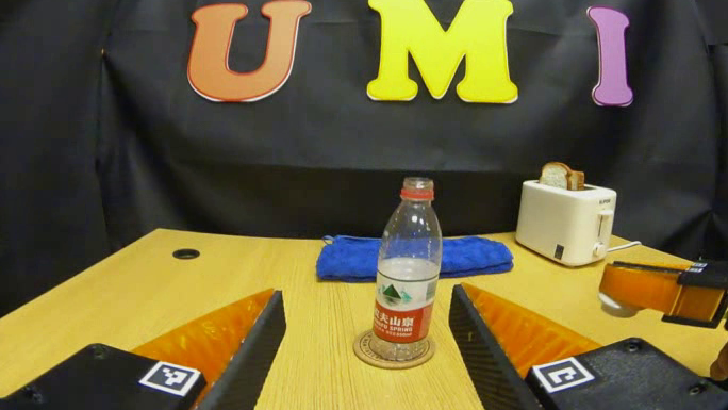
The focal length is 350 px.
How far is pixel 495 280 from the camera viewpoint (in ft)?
1.70

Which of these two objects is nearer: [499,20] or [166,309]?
[166,309]

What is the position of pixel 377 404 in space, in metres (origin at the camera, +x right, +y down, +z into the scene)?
(0.010, 0.209, 0.258)

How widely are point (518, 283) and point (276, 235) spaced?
1.683ft

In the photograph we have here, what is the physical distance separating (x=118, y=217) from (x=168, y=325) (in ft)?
1.79

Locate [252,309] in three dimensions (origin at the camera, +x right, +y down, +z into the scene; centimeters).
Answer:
(-4.9, 5.4, 13.8)

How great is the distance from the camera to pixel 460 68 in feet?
2.16

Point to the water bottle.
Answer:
(407, 273)

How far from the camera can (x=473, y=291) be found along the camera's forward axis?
14.8 cm

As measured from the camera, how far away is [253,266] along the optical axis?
1.848ft

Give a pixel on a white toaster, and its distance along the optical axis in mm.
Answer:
[566,222], 533 mm

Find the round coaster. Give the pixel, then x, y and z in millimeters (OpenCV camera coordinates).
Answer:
(365, 350), at (1, 184, 342)

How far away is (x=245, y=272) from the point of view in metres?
0.54

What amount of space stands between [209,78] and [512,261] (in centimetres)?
75.7

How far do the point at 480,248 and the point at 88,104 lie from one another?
3.098 ft

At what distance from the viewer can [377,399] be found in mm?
265

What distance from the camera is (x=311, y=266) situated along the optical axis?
58.8 centimetres

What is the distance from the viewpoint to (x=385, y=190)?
717 millimetres
